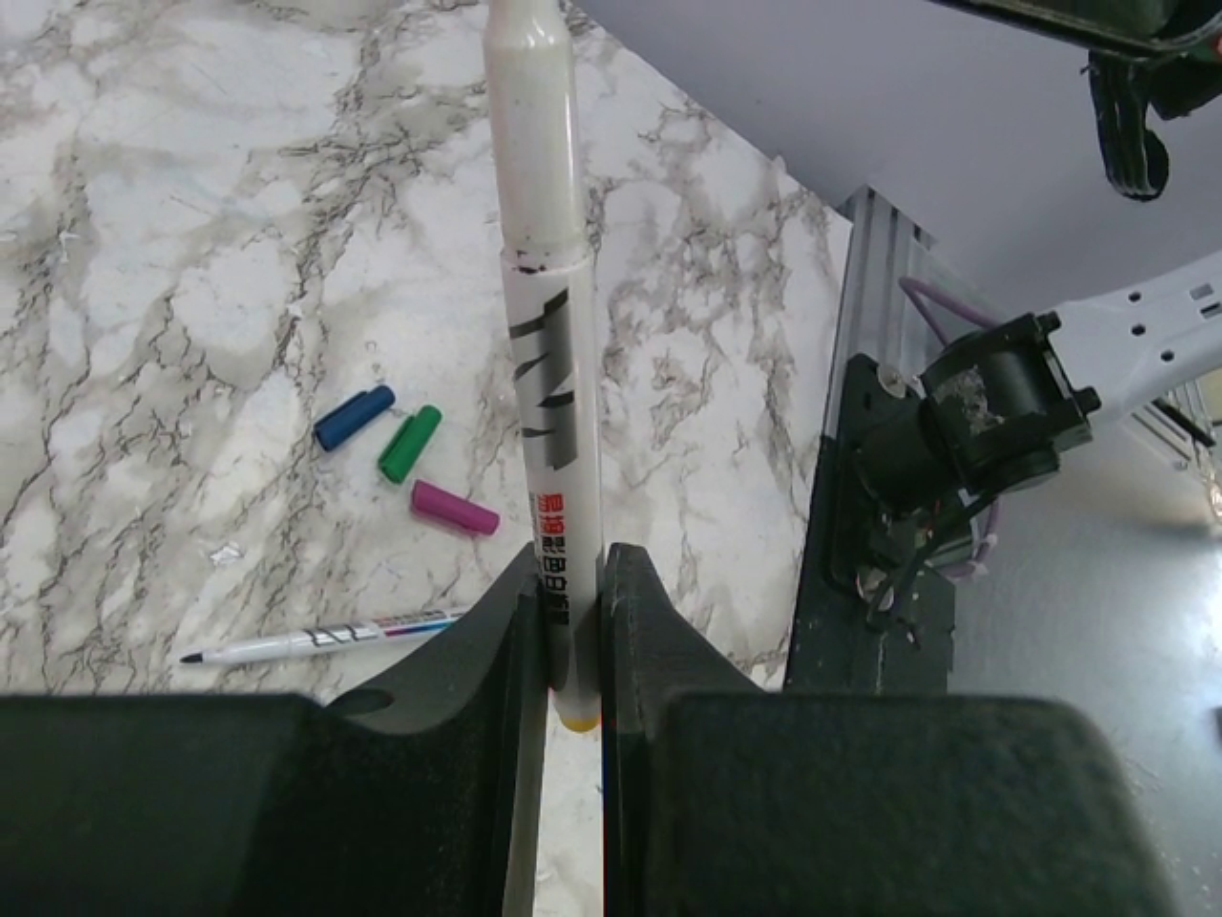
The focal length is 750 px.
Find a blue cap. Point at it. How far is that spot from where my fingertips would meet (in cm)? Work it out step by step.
Where the fingertips would meet: pixel (581, 561), depth ≈ 14.9 cm
Blue cap: pixel (333, 430), depth ≈ 32.3 cm
Ahead = object depth − fingertip depth = 32.3 − 14.9 = 17.4 cm
Right of the fingertips ≈ -11.6 cm
Down from the fingertips ≈ -3.5 cm
Straight-line distance = √(ahead² + right² + down²) = √(17.4² + (-11.6)² + (-3.5)²) = 21.2 cm
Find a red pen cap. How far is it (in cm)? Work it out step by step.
Pixel: (434, 505)
Opposite edges: (412, 493), (495, 530)
Size in the image = √((495 − 412)² + (530 − 493)²) = 91 px
Physical size ≈ 4.1 cm
Depth = focal length × physical size ÷ size in the image = 750 × 4.1 ÷ 91 = 33.8 cm
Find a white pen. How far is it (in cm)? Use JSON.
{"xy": [527, 42], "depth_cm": 7.3}
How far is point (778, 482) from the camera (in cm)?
46.9
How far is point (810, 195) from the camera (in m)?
0.63
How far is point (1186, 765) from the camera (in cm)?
57.5
